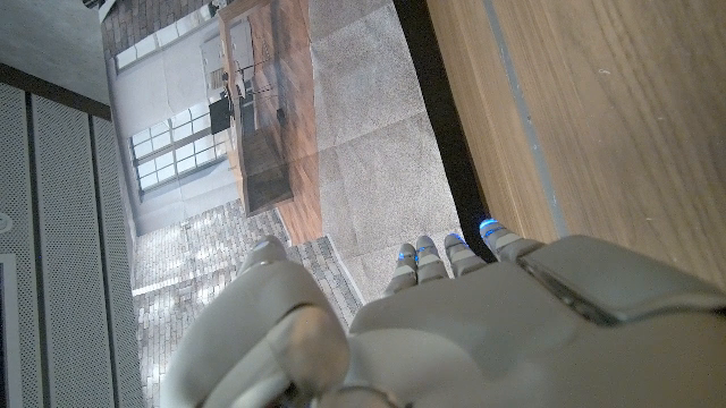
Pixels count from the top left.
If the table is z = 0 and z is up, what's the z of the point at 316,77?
Its height is 0.264 meters.
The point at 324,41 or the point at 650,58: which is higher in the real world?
It's the point at 324,41.
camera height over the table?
The camera is at 0.124 meters.
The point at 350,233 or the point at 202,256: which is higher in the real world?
It's the point at 202,256.
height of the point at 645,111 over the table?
It's 0.000 meters up.
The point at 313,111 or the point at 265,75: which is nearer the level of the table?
The point at 313,111 is lower.
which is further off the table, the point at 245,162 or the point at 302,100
The point at 245,162 is higher.
